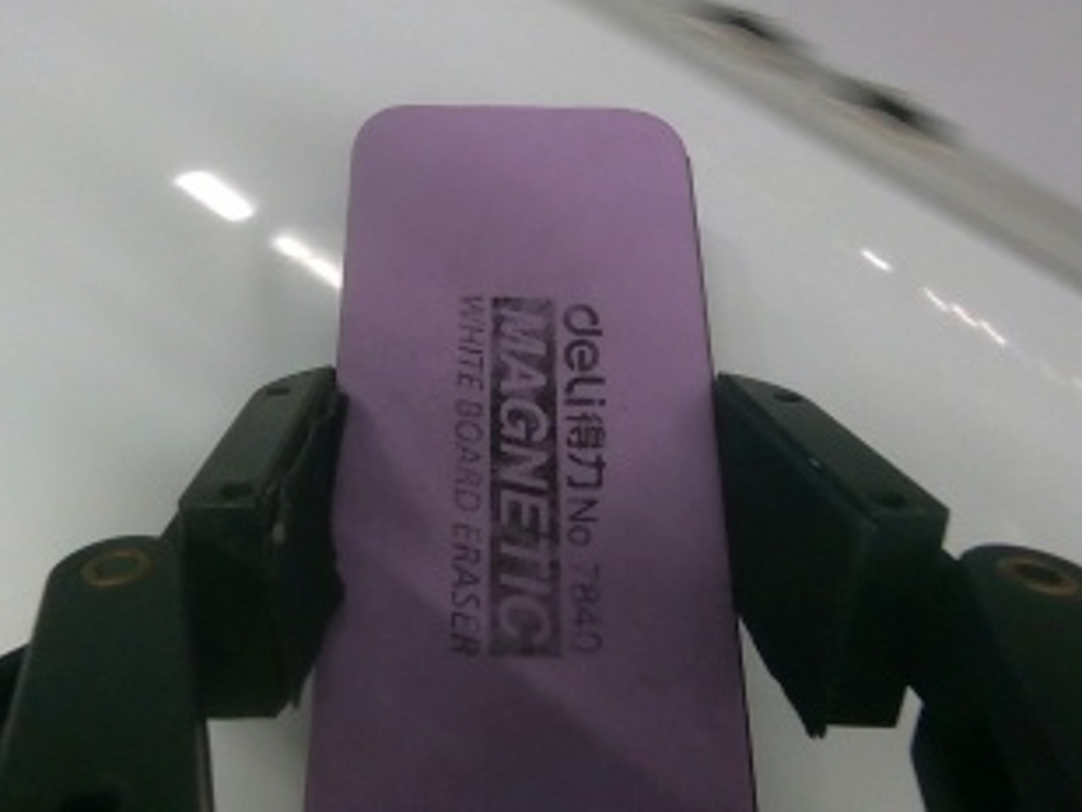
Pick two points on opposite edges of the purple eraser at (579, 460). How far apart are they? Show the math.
Actual size ≈ 4.3 cm
Edge pixels: (341, 460), (716, 460)
Size in the image = 716 - 341 = 375 px
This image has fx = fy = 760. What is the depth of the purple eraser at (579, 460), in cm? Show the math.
Depth = focal length * actual size / size in the image = 760 * 4.3 / 375 = 8.7 cm
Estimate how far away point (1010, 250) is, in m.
0.148
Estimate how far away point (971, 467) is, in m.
0.133
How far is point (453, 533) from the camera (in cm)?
8.5
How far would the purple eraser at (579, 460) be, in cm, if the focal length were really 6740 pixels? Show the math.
Depth = focal length * actual size / size in the image = 6740 * 4.3 / 375 = 77.3 cm
